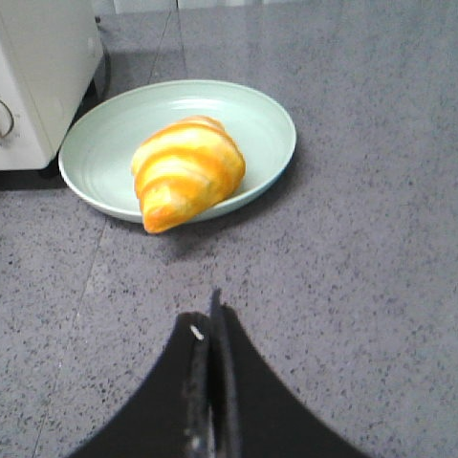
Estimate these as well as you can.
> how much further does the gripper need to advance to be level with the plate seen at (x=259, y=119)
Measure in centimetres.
About 33.2 centimetres along the axis.
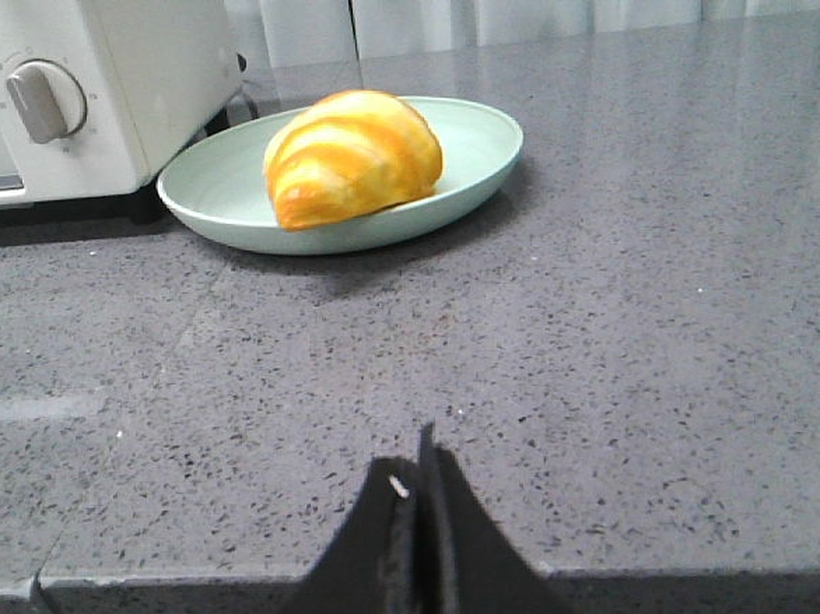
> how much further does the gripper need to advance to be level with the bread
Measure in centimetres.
About 18.9 centimetres along the axis.
